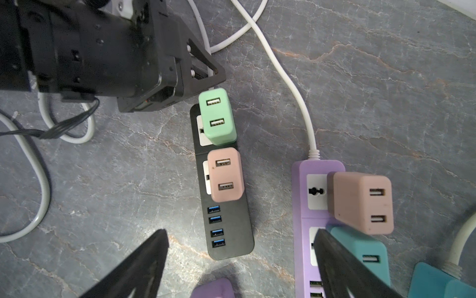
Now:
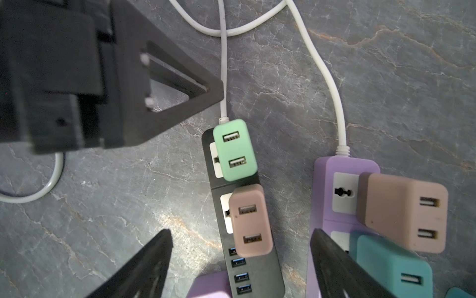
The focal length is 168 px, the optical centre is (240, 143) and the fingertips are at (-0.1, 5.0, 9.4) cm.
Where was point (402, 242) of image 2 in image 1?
[361, 228]
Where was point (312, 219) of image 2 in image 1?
[294, 219]
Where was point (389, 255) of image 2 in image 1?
[353, 241]
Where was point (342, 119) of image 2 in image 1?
[310, 126]
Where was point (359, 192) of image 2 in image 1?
[328, 189]
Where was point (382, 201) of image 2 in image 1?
[344, 195]
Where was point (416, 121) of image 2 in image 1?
[373, 121]
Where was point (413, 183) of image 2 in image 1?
[363, 178]
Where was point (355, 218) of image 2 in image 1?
[328, 213]
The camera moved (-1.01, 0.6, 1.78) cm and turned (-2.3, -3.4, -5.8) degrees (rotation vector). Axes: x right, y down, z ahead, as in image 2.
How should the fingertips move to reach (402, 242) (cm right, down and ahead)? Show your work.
Same point in image 1: (361, 228)
Lens distortion: small
Corrected for the turn = (361, 228) rotated by (2.3, 3.4, 5.8) degrees = (365, 236)
Parallax in x = 365 - 402 = -37 px
Pixels from centre = 365 - 240 = 125 px
Depth = (focal length * move right - pixels from centre * move ahead) / parallax = (168 * (-1.01) - 125 * 1.78) / (-37) = (-169.68 - 222.5) / (-37) = -392.18 / (-37) = 10.6 cm
Right of the camera ≈ 10.3 cm
Down from the camera ≈ 5.9 cm
From the fingertips = (right, down, depth) - fingertips = (10.3, 5.9, 10.6) - (-0.1, 5.0, 9.4) = (10.4, 0.9, 1.2) cm
If I closed now, would that point be between the fingertips? no
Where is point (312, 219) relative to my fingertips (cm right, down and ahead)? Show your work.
Same point in image 1: (294, 219)
Lens distortion: small
Corrected for the turn = (294, 219) rotated by (2.3, 3.4, 5.8) degrees = (296, 218)
Parallax in x = 296 - 312 = -16 px
Pixels from centre = 296 - 240 = 56 px
Depth = (focal length * move right - pixels from centre * move ahead) / parallax = (168 * (-1.01) - 56 * 1.78) / (-16) = (-169.68 - 99.68) / (-16) = -269.36 / (-16) = 16.8 cm
Right of the camera ≈ 7.3 cm
Down from the camera ≈ 7.2 cm
From the fingertips = (right, down, depth) - fingertips = (7.3, 7.2, 16.8) - (-0.1, 5.0, 9.4) = (7.4, 2.2, 7.4) cm
If I closed now, would that point be between the fingertips? no
